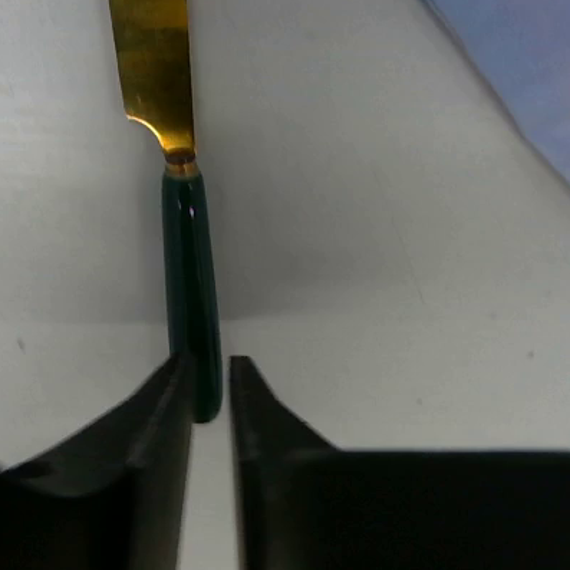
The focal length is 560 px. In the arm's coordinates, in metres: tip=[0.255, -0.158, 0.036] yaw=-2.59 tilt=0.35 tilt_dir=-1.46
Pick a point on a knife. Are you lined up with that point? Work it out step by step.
Knife: at (183, 234)
Going straight down, the gripper lands at: (207, 342)
Gap right in the picture ~ -0.006 m
Gap up in the picture ~ 0.033 m
Picture right, in the arm's axes = (cos(yaw), sin(yaw)) = (cos(-2.59), sin(-2.59)) = (-0.852, -0.524)
Picture up, in the arm's axes = (-sin(yaw), cos(yaw)) = (0.524, -0.852)
Move = gap right * picture right + gap up * picture up = -0.006 * (-0.852, -0.524) + 0.033 * (0.524, -0.852) = (0.022, -0.025) m
Target = tip + move = (0.255, -0.158) + (0.022, -0.025) = (0.277, -0.183) m
Length of the move = sqrt(0.022**2 + (-0.025)**2) = 0.033 m
Lined up (within 0.02 m)? 0.033 >= 0.02, so no
